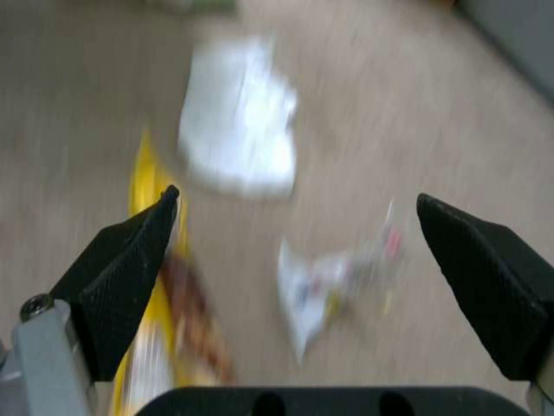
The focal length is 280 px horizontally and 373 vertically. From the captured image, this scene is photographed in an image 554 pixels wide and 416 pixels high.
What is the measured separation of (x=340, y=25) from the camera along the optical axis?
453mm

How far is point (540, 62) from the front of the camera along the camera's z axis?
74.4cm

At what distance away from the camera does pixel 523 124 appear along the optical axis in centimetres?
49.6

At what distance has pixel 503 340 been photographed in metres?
0.079

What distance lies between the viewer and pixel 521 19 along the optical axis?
786 mm
